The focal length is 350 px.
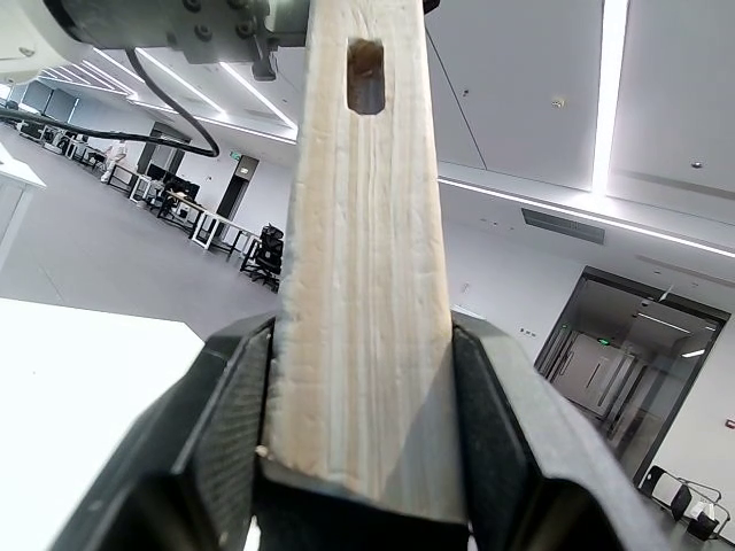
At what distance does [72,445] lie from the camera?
0.363 meters

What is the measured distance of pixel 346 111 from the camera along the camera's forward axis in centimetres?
9.7

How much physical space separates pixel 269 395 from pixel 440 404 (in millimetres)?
36

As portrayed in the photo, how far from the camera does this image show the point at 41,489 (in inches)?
11.81

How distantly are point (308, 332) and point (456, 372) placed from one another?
0.034 metres

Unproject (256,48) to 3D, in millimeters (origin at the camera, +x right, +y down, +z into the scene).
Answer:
(-51, -114, 161)

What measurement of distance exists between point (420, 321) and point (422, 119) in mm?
59

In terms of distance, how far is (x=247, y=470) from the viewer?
0.221ft

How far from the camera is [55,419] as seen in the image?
385 millimetres

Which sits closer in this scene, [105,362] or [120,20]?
[120,20]

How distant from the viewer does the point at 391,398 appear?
7.3 cm

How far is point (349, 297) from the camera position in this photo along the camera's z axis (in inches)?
3.15

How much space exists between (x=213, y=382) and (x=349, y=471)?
1.24 inches

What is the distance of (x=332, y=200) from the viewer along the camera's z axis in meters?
0.089

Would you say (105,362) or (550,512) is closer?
(550,512)

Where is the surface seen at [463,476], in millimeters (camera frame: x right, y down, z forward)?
(19, 36, 69)

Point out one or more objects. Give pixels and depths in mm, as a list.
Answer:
- board [365, 230]: 87 mm

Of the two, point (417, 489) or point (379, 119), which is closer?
point (417, 489)
